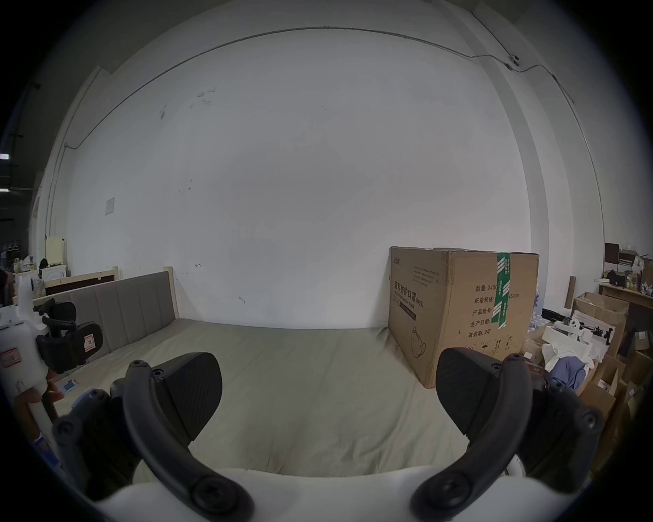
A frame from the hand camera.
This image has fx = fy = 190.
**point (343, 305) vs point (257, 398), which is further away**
point (343, 305)

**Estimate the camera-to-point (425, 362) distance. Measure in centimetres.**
about 59.0 cm

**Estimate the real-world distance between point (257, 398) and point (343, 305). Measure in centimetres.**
about 73.9 cm

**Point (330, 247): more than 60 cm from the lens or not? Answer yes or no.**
yes

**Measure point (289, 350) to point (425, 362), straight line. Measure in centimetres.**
about 61.3 cm

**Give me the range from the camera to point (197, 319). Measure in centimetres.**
about 116.5 cm

